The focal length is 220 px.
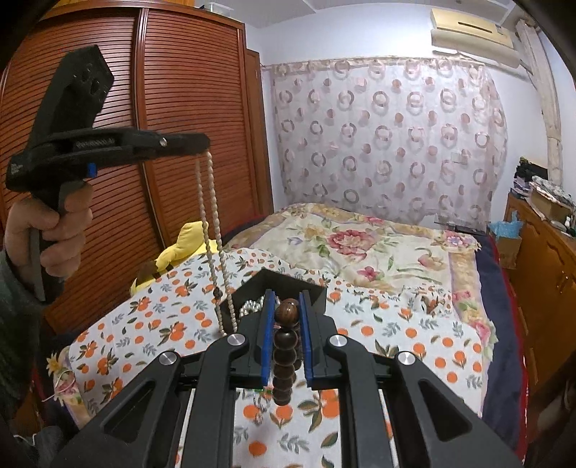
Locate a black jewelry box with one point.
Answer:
(310, 290)

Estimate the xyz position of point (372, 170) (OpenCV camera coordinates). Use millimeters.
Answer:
(798, -675, 1892)

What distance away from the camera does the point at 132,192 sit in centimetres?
77.0

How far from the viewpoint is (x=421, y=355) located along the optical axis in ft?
0.847

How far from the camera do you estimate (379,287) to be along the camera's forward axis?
80.4 cm

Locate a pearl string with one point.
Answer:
(252, 306)

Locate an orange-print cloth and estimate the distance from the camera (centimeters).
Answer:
(414, 346), 27.6 centimeters

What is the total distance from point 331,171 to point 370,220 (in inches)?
36.50

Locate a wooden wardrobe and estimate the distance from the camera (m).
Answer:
(180,108), 0.829 m

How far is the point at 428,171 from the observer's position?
1.607 m

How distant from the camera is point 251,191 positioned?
142.8cm

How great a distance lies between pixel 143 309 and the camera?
0.393 m

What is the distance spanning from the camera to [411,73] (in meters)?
1.268

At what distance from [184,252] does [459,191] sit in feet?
6.917

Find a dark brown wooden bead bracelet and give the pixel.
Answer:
(285,342)

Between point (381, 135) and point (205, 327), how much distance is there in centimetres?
201.0

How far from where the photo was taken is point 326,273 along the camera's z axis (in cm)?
87.3

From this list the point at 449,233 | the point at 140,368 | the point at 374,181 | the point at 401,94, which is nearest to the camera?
the point at 140,368

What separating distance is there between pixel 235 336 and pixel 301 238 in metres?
1.157

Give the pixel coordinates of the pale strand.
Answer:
(212, 223)

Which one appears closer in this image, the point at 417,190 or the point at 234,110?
the point at 234,110

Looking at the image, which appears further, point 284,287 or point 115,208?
point 115,208

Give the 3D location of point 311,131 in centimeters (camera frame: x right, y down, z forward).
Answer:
(25.1, -110.7, 200.8)
